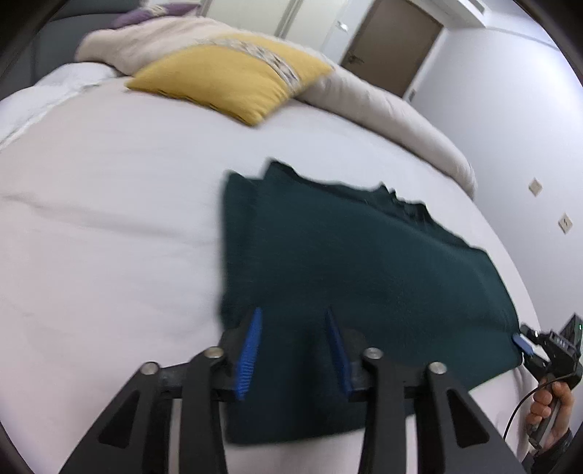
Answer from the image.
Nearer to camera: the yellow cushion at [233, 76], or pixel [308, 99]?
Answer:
The yellow cushion at [233, 76].
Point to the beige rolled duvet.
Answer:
[383, 109]
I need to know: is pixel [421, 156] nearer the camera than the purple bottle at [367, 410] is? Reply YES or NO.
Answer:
Not in view.
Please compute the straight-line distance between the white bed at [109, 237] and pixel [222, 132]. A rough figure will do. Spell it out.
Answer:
Twenty-four centimetres.
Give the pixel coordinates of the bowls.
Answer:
No bowls in view.
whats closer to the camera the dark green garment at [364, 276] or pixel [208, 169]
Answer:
The dark green garment at [364, 276].
